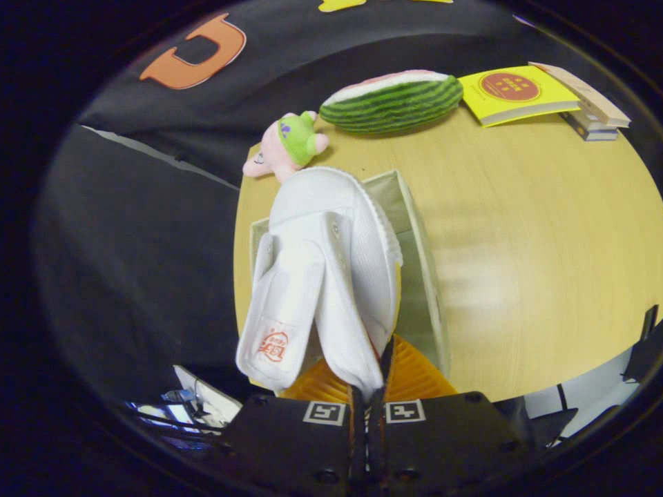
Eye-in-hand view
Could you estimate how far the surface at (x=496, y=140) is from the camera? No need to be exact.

11 inches

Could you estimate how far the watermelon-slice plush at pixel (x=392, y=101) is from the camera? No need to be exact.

11 inches

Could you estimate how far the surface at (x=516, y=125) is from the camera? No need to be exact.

10 inches

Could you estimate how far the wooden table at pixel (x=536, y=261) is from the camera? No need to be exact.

9 inches

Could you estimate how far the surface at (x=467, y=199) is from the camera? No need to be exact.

12 inches

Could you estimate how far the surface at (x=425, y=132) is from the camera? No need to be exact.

15 inches

